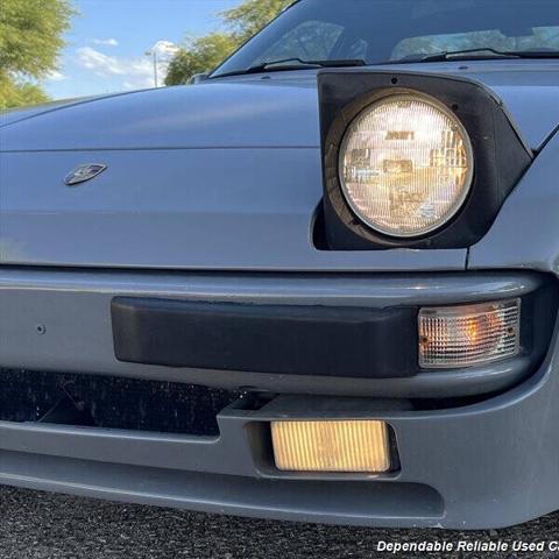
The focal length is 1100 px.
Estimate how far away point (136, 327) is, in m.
1.518
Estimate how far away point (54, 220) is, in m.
1.623
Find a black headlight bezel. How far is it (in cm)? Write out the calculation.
Location: (476, 122)
Opposite edges: (323, 141), (525, 167)
Apparent span = √((525 − 323)² + (167 − 141)²) = 204 px
Real span ≈ 27.0 cm
Distance = focal length × real span ÷ apparent span = 1100 × 27.0 ÷ 204 = 145.6 cm
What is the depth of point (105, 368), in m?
1.571
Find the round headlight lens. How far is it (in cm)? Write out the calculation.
Location: (405, 165)
Opposite edges: (400, 236), (411, 96)
Apparent span = √((411 − 400)² + (236 − 96)²) = 140 px
Real span ≈ 18.9 cm
Distance = focal length × real span ÷ apparent span = 1100 × 18.9 ÷ 140 = 148.5 cm
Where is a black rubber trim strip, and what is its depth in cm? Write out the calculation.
Location: (267, 337)
Opposite edges: (113, 330), (416, 346)
Apparent span = √((416 − 113)² + (346 − 330)²) = 303 px
Real span ≈ 40.4 cm
Distance = focal length × real span ÷ apparent span = 1100 × 40.4 ÷ 303 = 146.7 cm
